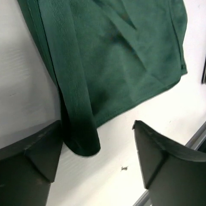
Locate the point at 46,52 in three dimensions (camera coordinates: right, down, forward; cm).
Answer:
(-4.3, -3.9, 13.0)

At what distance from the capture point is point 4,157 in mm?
70

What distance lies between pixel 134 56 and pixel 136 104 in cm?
5.8

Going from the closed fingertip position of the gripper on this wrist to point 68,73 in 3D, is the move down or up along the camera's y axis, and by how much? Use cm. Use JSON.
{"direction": "up", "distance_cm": 4.2}

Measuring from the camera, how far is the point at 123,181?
0.726 feet

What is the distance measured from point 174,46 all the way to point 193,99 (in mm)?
127

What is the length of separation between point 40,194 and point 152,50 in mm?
202

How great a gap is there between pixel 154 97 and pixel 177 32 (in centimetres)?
10.5

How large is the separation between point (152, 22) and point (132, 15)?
0.123 feet

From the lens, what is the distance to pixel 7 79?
122mm

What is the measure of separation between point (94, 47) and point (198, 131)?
31.8 centimetres

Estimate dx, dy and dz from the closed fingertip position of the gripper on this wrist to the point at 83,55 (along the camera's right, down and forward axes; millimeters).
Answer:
(-14, -62, 5)

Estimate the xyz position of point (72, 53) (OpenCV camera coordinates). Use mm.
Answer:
(-24, -40, 136)

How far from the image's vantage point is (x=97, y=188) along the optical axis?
0.19 metres

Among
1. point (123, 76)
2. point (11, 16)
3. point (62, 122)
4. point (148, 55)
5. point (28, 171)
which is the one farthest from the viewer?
point (148, 55)

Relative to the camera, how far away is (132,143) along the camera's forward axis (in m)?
0.22

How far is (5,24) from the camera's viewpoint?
11.7 centimetres

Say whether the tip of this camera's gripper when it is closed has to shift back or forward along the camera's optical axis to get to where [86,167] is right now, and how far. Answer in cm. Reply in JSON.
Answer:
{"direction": "forward", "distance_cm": 2.9}

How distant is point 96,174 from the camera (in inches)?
7.45

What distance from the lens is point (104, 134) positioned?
0.19 meters

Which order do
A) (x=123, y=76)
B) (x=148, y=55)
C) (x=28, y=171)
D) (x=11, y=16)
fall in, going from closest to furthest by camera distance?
(x=28, y=171) < (x=11, y=16) < (x=123, y=76) < (x=148, y=55)

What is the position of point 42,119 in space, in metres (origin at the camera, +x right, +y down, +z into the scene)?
(-0.051, 0.014, 0.142)

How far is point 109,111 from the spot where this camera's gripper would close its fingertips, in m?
0.04

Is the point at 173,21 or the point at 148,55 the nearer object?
the point at 148,55

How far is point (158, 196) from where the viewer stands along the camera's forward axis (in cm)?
7.2

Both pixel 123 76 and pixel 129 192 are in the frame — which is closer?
pixel 123 76

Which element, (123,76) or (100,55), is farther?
(123,76)
